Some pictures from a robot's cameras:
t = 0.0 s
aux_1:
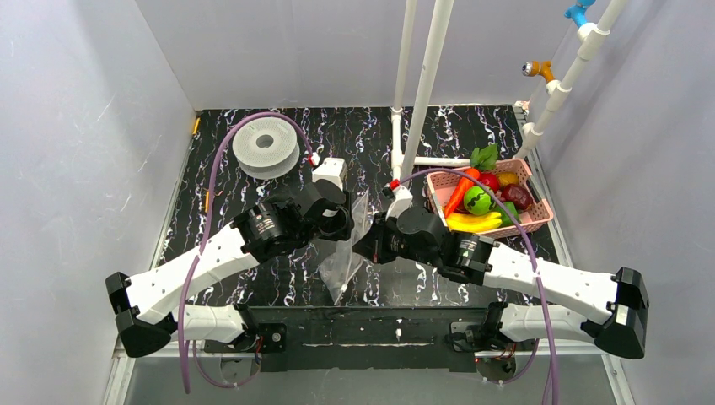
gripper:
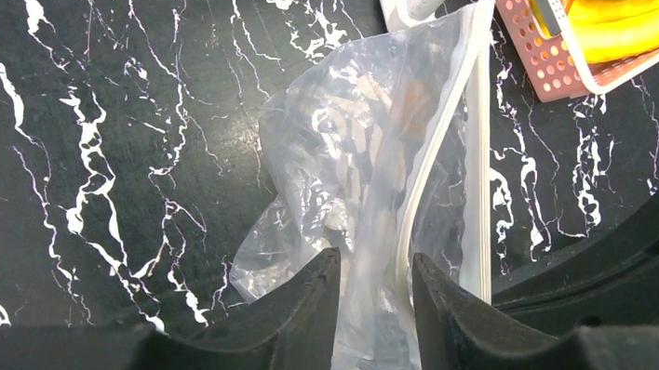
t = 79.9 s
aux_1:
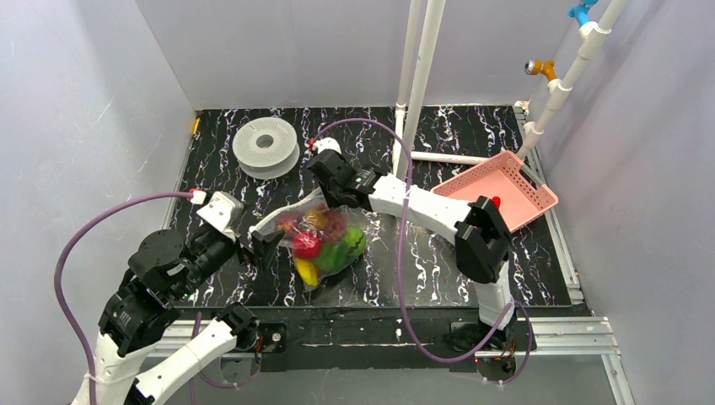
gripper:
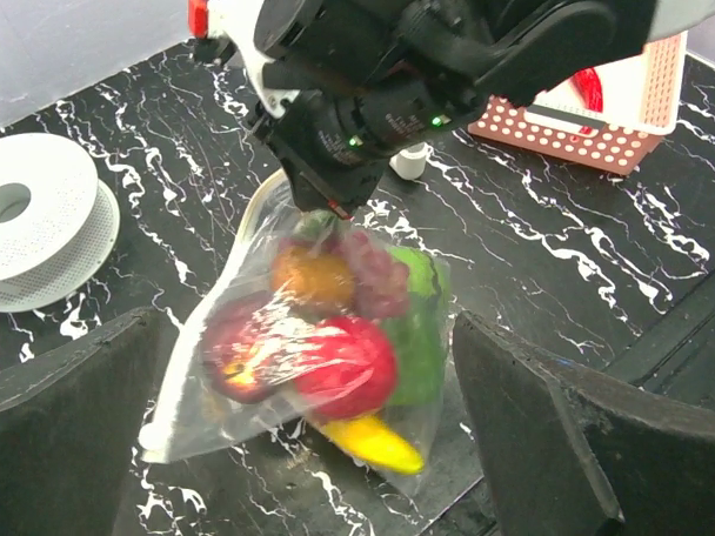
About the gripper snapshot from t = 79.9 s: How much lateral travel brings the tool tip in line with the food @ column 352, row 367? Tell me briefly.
1.2 inches right, roughly.
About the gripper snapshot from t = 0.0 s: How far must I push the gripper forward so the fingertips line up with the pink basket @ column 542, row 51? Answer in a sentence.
I'd say 11.1 inches.
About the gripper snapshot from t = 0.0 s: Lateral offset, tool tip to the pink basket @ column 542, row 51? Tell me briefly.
6.2 inches right or so.
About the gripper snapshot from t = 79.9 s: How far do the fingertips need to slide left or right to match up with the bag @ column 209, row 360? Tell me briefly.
2.6 inches left or so.
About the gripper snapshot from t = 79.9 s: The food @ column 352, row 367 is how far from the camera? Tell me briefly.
Somewhere near 13.5 inches.
